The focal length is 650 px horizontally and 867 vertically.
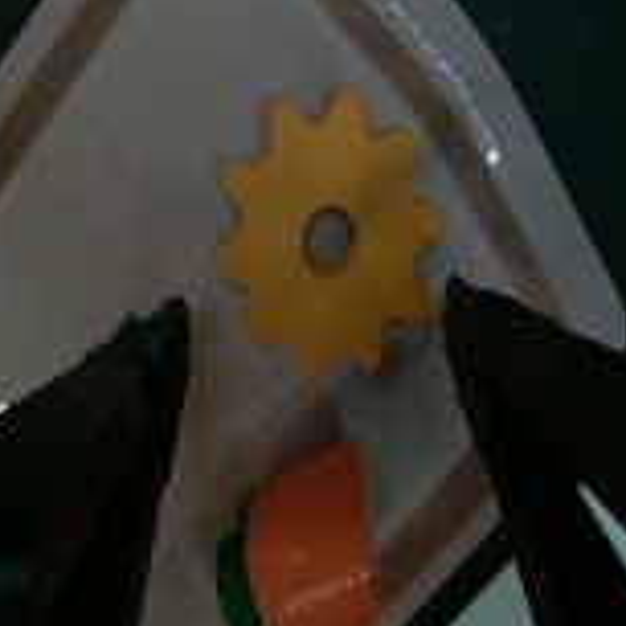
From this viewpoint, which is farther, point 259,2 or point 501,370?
point 259,2

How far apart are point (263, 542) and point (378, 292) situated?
5.3 centimetres

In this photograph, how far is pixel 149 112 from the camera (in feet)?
0.493

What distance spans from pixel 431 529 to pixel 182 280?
87 mm

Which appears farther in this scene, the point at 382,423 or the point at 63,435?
the point at 382,423

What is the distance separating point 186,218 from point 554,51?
9.5 centimetres

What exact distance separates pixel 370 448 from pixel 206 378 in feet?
0.156

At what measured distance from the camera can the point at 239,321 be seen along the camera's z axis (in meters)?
0.167

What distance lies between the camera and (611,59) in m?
0.157

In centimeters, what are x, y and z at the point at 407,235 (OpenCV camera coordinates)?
(2.3, -1.4, 15.6)

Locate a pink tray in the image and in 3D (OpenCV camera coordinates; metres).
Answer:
(47, 214), at (-0.066, -0.018, 0.155)

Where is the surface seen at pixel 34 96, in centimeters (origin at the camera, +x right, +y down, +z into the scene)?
(-6.4, -3.7, 14.1)

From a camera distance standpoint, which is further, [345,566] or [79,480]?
[345,566]

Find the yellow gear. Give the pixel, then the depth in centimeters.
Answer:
[329, 235], 16.0 centimeters

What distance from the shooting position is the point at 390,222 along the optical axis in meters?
0.155

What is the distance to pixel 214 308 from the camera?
16.5cm

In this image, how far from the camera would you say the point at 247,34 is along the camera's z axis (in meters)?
0.147

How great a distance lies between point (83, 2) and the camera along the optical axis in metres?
0.134

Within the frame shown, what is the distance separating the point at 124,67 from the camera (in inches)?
5.79
